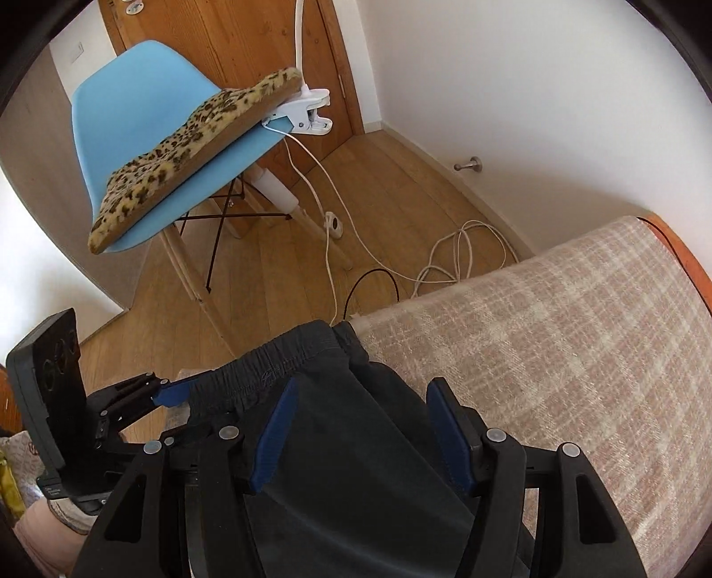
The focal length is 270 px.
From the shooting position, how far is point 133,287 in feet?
2.935

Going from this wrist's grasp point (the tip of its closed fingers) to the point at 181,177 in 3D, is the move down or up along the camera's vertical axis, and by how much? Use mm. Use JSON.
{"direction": "up", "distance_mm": 198}

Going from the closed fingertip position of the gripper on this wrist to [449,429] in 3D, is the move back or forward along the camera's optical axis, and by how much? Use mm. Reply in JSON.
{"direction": "back", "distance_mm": 49}

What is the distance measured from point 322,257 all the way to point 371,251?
0.448 feet

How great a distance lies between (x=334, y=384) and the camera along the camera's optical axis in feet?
0.473

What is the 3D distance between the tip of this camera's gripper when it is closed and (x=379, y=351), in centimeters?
4.7

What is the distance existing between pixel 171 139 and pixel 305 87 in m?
0.331

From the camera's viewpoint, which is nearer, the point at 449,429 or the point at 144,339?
the point at 449,429

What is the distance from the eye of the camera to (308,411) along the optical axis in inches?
5.10

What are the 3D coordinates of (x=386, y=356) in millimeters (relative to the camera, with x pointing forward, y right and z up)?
(171, 17, -30)

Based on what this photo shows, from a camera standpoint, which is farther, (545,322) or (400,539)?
(545,322)

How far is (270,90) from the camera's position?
252 mm

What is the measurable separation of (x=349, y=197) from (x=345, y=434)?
0.878 m

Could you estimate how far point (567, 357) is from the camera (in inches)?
5.46

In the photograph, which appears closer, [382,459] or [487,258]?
[382,459]

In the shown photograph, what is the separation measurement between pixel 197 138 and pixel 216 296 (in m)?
0.601

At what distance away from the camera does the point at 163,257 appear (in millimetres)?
975

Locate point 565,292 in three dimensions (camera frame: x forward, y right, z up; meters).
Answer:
(0.164, 0.156, 0.012)

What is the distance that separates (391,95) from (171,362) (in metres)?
1.285

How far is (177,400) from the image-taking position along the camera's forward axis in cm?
16.8

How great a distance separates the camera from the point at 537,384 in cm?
13.6

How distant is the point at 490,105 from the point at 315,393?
697 millimetres

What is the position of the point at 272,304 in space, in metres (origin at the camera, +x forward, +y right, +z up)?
(0.695, -0.228, 0.011)

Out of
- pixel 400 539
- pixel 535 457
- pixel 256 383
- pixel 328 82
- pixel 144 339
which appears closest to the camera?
pixel 535 457

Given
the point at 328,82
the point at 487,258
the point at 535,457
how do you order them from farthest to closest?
1. the point at 328,82
2. the point at 487,258
3. the point at 535,457

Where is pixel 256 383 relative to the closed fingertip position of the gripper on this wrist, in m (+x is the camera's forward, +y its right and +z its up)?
(0.014, -0.059, -0.006)

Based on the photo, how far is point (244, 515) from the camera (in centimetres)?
4.4
